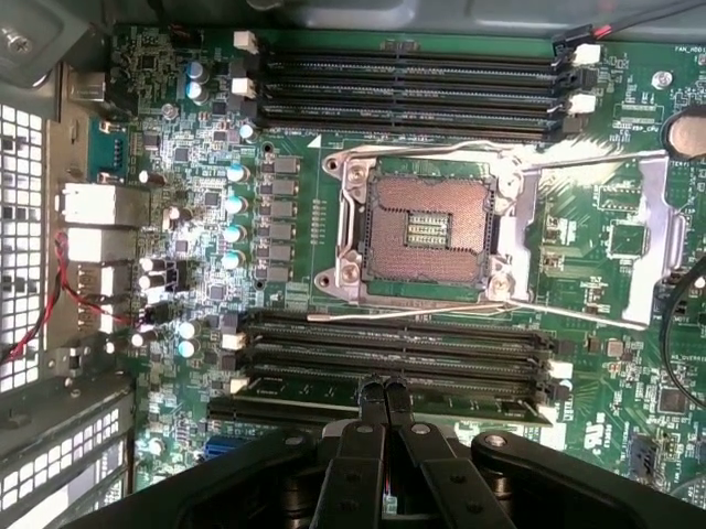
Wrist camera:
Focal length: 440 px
depth from camera for the point at (215, 97)
Use cm.
=> around 21.0cm
what depth is the point at (261, 189) at
Use cm.
=> around 21.0cm
please estimate depth for the point at (353, 381)
Use cm.
=> around 21.0cm
closest to cam between the point at (394, 313) and the point at (161, 444)?
=> the point at (394, 313)
Is the point at (635, 315) or the point at (361, 233) the nearer one?
=> the point at (635, 315)
How distant is the point at (361, 233) from the point at (161, 444) (cm)?
=> around 15.1cm
